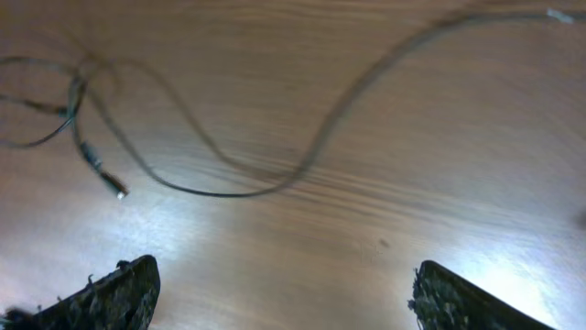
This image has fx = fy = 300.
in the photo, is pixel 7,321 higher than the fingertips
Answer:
No.
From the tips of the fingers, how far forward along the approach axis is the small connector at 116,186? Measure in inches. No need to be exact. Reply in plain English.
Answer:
Close to 10 inches.
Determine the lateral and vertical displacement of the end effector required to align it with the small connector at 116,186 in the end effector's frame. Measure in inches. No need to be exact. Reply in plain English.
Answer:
Move 9 inches to the left and 4 inches down.
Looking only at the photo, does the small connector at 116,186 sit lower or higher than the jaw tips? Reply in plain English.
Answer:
The small connector at 116,186 is higher in the photo.
